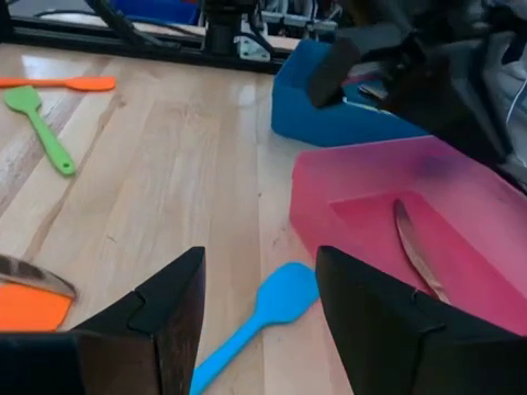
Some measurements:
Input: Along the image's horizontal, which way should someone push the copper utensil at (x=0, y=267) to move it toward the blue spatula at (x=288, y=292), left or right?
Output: Right
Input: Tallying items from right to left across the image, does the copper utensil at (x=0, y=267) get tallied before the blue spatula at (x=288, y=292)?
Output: No
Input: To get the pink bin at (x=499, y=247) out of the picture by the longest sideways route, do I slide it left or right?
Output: Left
